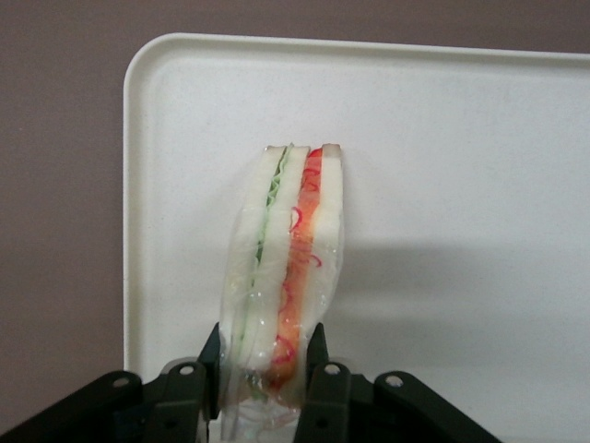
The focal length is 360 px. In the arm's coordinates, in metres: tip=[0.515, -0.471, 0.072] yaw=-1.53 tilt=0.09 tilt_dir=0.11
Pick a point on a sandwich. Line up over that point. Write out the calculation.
Sandwich: pixel (286, 249)
Spot straight below the gripper: (271, 340)
Gap right in the picture: about 0.008 m
Gap up in the picture: about 0.044 m
Picture right, in the arm's axes = (cos(yaw), sin(yaw)) = (cos(-1.53), sin(-1.53)) = (0.041, -0.999)
Picture up, in the arm's axes = (-sin(yaw), cos(yaw)) = (0.999, 0.041)
Move = gap right * picture right + gap up * picture up = 0.008 * (0.041, -0.999) + 0.044 * (0.999, 0.041) = (0.044, -0.006) m
Target = tip + move = (0.515, -0.471) + (0.044, -0.006) = (0.559, -0.477) m
Length of the move = sqrt(0.044^2 + (-0.006)^2) = 0.044 m
Lined up before moving (within 0.02 m)? 0.044 >= 0.02, so no
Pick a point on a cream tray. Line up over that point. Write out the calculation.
Cream tray: pixel (461, 185)
Spot straight below the gripper: (271, 340)
Gap right in the picture: about 0.117 m
Gap up in the picture: about 0.072 m
Picture right, in the arm's axes = (cos(yaw), sin(yaw)) = (cos(-1.53), sin(-1.53)) = (0.041, -0.999)
Picture up, in the arm's axes = (-sin(yaw), cos(yaw)) = (0.999, 0.041)
Move = gap right * picture right + gap up * picture up = 0.117 * (0.041, -0.999) + 0.072 * (0.999, 0.041) = (0.077, -0.114) m
Target = tip + move = (0.515, -0.471) + (0.077, -0.114) = (0.592, -0.585) m
Length of the move = sqrt(0.077^2 + (-0.114)^2) = 0.138 m
Lined up before moving (within 0.02 m)? 0.138 >= 0.02, so no
